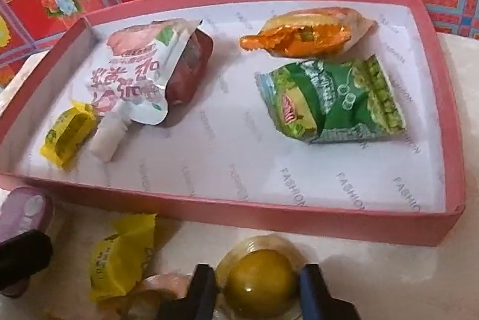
Which way should the gripper drift, right or left, to steer clear of the pink tray at (389, 226)?
=> Left
To grab the pink tray at (389, 226), should the gripper move toward the left or right side of the image?
=> Right
